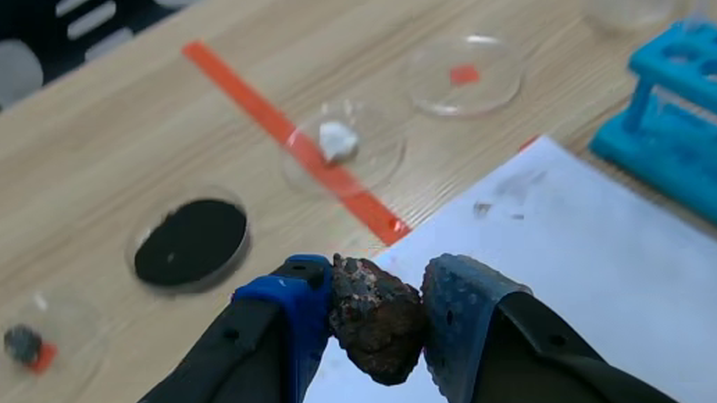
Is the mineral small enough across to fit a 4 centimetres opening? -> yes
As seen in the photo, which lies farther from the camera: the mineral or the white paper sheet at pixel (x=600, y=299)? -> the white paper sheet
